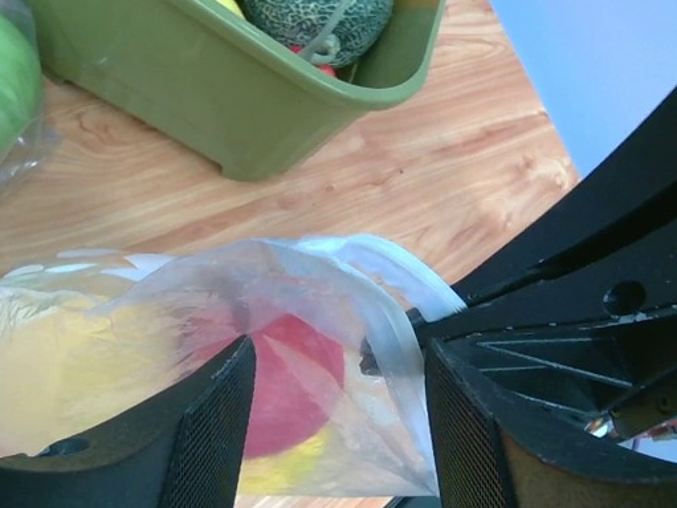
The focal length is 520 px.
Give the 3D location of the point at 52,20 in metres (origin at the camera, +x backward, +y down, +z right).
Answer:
(-0.312, -0.138, -0.170)

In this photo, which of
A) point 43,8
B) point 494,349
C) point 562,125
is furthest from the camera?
point 562,125

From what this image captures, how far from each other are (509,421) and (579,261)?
6.5cm

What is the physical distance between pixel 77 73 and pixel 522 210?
0.490 metres

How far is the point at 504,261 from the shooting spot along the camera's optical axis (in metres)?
0.143

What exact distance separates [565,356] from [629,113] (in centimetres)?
68.8

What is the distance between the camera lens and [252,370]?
141mm

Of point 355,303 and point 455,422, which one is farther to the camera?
point 355,303

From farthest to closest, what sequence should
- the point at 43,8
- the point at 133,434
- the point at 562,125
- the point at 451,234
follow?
the point at 562,125 > the point at 451,234 > the point at 43,8 > the point at 133,434

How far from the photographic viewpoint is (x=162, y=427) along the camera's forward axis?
8.0 cm

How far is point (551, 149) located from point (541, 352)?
0.626 meters

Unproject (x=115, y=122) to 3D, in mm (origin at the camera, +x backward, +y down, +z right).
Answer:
(-395, -99, -168)

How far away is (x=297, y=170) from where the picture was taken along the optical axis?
1.537 ft

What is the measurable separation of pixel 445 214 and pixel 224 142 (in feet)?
0.878

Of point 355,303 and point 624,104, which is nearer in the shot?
point 355,303

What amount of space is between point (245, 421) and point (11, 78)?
25.1 cm

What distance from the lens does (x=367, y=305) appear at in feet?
0.499

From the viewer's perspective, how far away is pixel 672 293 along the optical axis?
109 mm

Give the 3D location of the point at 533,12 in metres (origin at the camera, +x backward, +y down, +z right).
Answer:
(-0.749, -0.345, 0.279)

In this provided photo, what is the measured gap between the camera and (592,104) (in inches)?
28.97

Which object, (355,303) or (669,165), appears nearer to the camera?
(669,165)

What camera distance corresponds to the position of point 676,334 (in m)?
0.129

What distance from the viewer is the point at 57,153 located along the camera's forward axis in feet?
1.195
